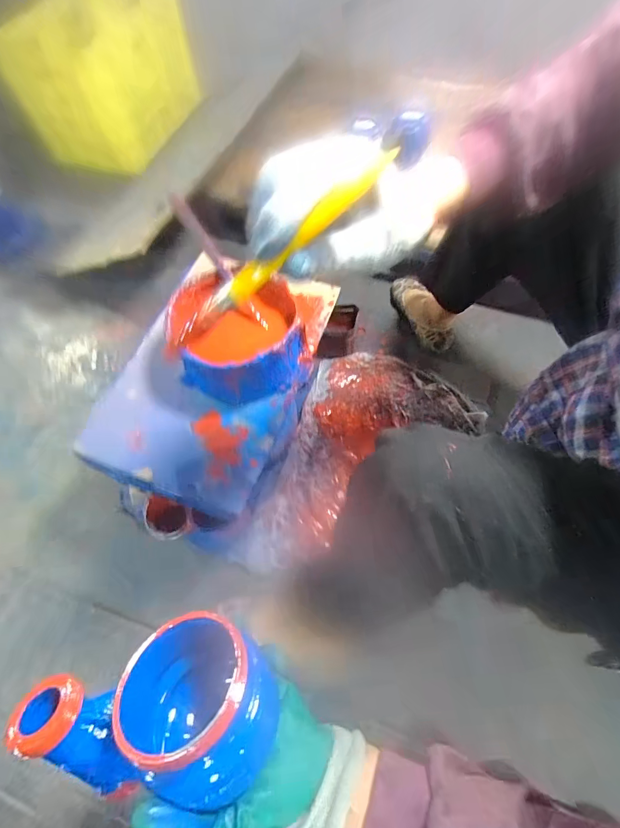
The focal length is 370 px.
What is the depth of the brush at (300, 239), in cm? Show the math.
Edge pixels: (172, 348), (398, 147)
Real size across the line of sight ≈ 17.8 cm
Apparent size = √((398 - 172)² + (348 - 147)²) = 302 px
Depth = focal length × real size / apparent size = 370 × 17.8 / 302 = 21.8 cm
